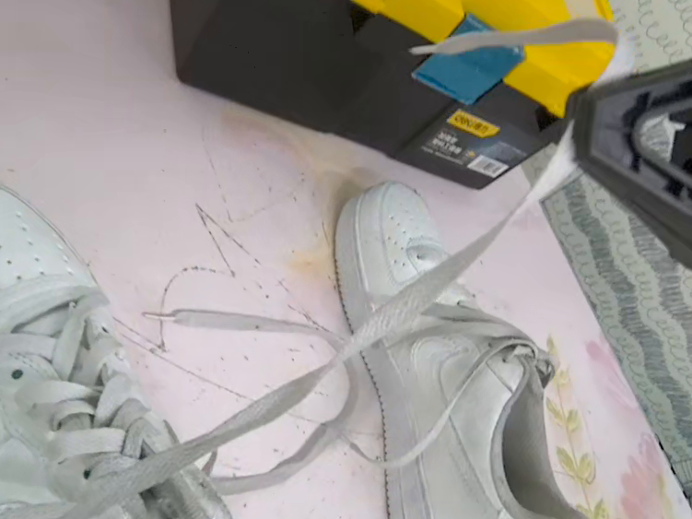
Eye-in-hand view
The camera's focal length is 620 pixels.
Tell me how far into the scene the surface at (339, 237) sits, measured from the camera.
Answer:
The surface at (339, 237) sits about 47.7 centimetres away.
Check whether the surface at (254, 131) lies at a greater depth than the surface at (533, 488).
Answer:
yes
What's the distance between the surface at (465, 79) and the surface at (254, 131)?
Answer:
I get 16.0 centimetres.
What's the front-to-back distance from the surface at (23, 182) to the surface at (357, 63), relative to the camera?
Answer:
By about 9.9 centimetres.
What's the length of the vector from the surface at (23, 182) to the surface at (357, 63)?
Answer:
That's roughly 22.7 centimetres.
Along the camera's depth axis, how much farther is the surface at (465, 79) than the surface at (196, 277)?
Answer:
Roughly 7.3 centimetres.
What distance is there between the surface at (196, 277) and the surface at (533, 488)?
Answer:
Close to 24.2 centimetres.
